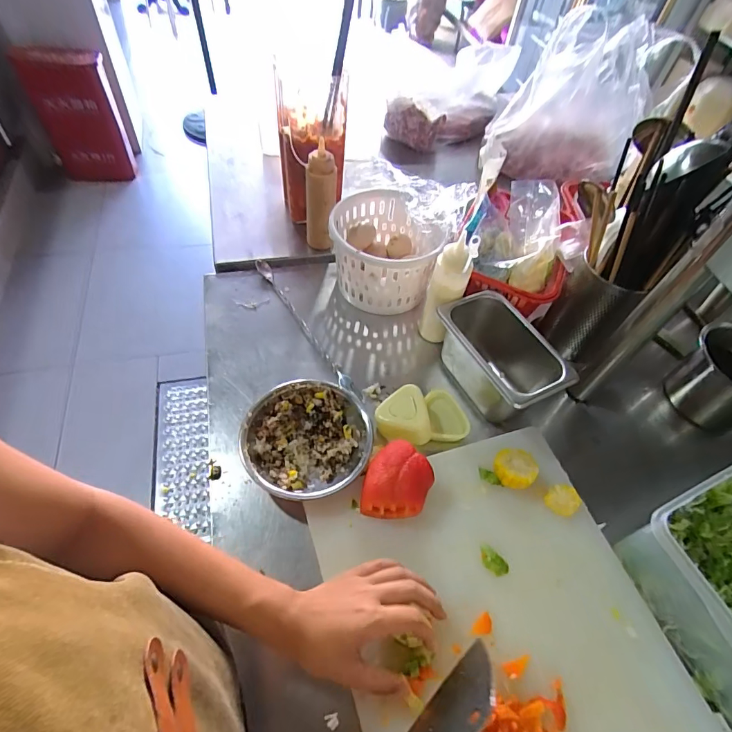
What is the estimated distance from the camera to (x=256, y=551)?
475 millimetres

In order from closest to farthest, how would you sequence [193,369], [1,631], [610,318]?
[1,631], [610,318], [193,369]

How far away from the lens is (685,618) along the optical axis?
42.4 centimetres

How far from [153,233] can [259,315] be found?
1.22m

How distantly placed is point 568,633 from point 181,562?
367 millimetres

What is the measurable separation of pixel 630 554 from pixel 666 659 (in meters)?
0.09

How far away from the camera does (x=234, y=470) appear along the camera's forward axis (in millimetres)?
513

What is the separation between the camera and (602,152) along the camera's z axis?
0.89 meters

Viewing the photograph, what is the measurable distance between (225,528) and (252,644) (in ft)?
0.40

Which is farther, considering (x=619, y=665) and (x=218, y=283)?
(x=218, y=283)

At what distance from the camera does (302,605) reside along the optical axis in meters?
0.38

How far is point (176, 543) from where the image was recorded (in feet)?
1.14

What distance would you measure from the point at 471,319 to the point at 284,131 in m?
0.36

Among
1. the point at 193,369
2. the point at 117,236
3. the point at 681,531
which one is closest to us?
the point at 681,531

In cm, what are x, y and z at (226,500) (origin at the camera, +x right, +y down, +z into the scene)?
(-16.0, 15.4, 49.6)

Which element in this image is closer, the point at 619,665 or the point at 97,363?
the point at 619,665

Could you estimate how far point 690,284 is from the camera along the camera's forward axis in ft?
1.46

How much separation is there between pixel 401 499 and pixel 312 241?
0.44m

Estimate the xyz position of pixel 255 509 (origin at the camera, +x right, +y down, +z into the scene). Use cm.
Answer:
(-12.6, 16.4, 49.4)

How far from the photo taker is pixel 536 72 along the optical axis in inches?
34.17

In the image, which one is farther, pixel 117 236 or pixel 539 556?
pixel 117 236

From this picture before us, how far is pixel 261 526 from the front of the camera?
0.49 metres

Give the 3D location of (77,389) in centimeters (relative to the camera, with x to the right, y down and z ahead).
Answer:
(-96.3, 8.0, 144.1)
